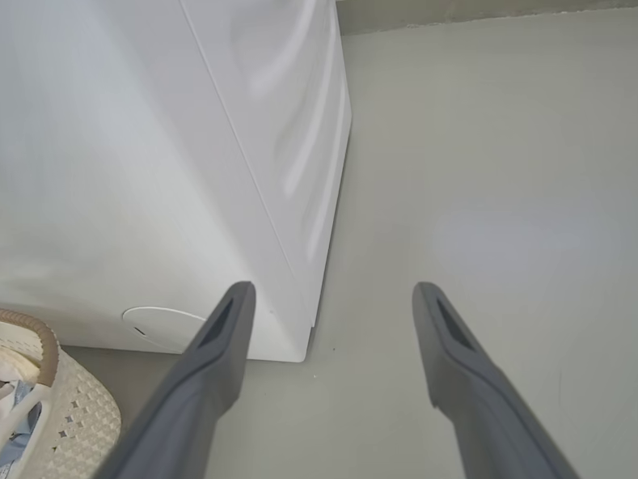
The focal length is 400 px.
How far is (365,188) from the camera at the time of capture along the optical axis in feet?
1.772

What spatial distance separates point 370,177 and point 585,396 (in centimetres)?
34.6

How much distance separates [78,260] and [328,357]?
0.243 m

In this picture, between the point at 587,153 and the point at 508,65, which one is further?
the point at 508,65

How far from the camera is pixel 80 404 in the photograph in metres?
0.342

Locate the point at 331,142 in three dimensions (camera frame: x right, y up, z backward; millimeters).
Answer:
(15, 119, -479)

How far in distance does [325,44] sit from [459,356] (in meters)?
0.448

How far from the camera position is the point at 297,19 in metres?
0.346

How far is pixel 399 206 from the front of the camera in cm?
50.8

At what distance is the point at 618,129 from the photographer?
51.1cm

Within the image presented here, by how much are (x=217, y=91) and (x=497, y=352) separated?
331 millimetres

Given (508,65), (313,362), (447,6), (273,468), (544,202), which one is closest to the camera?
(273,468)

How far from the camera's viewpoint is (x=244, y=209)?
0.820 ft

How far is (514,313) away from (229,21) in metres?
0.358

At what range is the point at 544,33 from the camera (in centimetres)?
67.9

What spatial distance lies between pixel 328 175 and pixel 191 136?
0.964 ft

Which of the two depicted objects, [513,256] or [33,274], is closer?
[33,274]

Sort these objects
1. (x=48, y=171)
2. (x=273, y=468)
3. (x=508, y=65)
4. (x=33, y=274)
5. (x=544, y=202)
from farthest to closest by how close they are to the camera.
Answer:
(x=508, y=65)
(x=544, y=202)
(x=273, y=468)
(x=33, y=274)
(x=48, y=171)

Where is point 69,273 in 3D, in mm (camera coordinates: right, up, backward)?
(-190, -25, -299)

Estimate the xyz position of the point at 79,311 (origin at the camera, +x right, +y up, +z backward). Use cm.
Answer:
(-21.8, -6.5, -36.0)

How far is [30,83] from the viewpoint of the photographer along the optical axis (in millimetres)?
162

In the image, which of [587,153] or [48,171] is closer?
[48,171]

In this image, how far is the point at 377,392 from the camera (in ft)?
1.229
